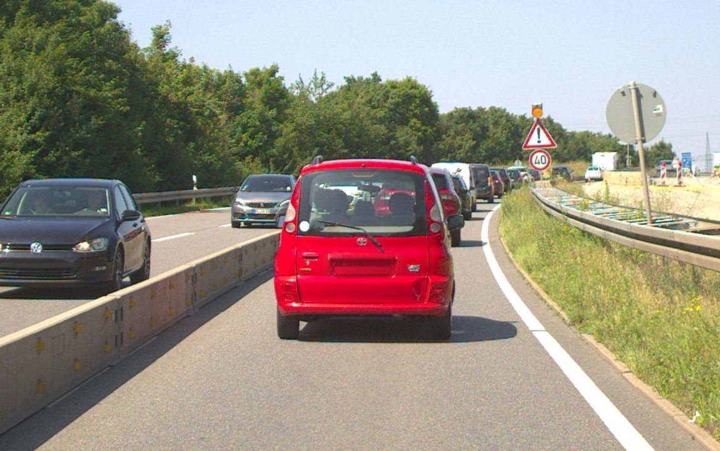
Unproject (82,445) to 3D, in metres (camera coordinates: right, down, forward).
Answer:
(-1.56, 1.22, 12.03)

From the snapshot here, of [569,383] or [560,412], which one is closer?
[560,412]

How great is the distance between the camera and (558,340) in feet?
63.9

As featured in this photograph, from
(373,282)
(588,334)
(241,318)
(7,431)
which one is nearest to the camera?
(7,431)

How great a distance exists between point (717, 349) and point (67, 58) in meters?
56.2

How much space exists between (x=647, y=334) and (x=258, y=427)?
19.2 feet

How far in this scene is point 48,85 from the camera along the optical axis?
6829cm

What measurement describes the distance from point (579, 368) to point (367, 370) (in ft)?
5.51

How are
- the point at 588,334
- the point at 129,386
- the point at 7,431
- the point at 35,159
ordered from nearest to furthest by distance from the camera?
1. the point at 7,431
2. the point at 129,386
3. the point at 588,334
4. the point at 35,159

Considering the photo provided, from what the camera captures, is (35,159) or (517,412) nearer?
(517,412)

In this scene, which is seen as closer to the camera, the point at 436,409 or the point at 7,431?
the point at 7,431

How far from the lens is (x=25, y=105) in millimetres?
68207

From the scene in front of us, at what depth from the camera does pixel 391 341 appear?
19257mm

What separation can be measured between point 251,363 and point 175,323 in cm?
225

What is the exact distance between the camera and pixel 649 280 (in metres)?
23.0

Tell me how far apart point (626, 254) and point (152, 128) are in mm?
51819

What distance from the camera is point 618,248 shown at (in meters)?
28.4

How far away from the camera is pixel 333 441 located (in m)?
12.3

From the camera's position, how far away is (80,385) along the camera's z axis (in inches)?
572

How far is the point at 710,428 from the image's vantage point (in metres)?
12.5

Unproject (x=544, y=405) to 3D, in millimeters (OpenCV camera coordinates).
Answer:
(1232, 1190, 14240)

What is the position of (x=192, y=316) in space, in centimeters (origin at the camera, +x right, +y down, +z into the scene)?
(-164, 89, 2098)

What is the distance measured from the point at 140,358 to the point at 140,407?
3564mm
